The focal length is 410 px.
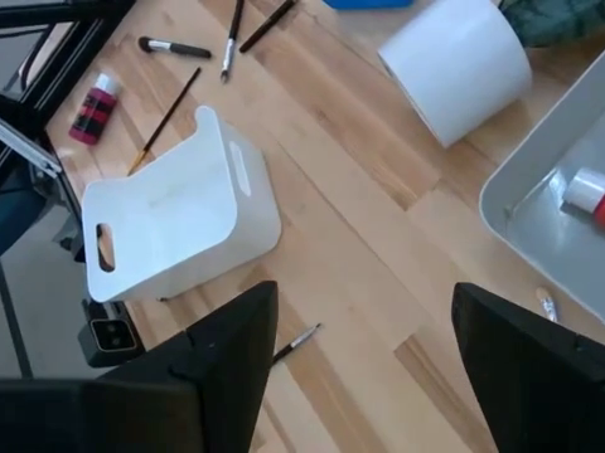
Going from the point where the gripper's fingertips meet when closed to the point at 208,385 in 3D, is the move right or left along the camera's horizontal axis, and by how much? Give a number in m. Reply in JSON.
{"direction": "left", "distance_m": 0.032}

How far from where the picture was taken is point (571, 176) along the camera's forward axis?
0.291 meters

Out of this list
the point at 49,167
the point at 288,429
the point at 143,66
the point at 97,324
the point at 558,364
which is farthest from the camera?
the point at 49,167

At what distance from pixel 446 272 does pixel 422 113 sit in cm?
12.7

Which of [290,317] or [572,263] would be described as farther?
[290,317]

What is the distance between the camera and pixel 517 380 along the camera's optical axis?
7.4cm

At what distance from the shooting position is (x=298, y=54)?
45.2 cm

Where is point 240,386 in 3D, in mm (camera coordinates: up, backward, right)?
(-30, -77, -11)

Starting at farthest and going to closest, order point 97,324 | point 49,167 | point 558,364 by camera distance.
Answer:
point 49,167
point 97,324
point 558,364

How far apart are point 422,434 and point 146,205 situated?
1.315 ft

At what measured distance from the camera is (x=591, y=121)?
11.32 inches

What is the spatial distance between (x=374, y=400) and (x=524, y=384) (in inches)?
11.28

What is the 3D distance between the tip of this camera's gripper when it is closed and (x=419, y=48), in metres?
0.237

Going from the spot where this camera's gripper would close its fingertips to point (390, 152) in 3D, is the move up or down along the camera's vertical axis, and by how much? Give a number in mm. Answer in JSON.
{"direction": "up", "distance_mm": 87}

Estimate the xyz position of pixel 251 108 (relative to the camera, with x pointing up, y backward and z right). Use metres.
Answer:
(0.134, -0.471, -0.057)

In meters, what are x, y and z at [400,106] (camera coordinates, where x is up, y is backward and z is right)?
(0.112, -0.376, 0.091)

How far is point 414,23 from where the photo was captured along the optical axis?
29.4 cm

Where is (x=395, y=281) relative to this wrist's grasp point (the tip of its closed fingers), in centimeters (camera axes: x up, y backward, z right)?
(-2.8, -23.7, 6.2)

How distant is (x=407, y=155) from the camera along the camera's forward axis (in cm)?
36.2

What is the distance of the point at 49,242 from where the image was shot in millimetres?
2143

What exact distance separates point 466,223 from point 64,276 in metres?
2.128

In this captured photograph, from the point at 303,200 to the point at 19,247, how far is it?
2413 millimetres

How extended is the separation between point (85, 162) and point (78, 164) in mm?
16

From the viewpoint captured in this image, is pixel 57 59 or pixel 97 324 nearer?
pixel 97 324

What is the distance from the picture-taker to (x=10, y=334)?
2161 millimetres

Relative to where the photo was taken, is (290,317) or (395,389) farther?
(290,317)

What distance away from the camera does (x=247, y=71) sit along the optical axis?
48.6 centimetres
